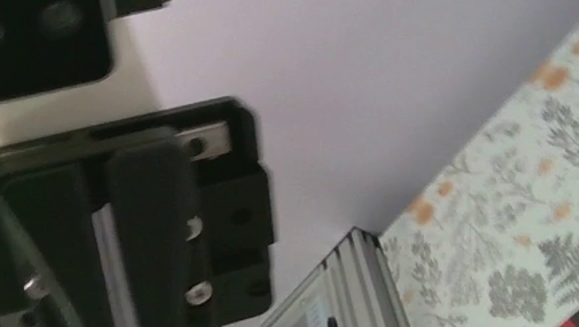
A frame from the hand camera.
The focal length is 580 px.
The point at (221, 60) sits 684 millimeters from the camera.
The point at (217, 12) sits 652 millimeters from the camera.
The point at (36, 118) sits 144 millimeters from the camera.
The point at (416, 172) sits 776 millimeters from the camera.
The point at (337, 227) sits 849 millimeters from the camera.
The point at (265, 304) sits 180 millimeters from the camera.
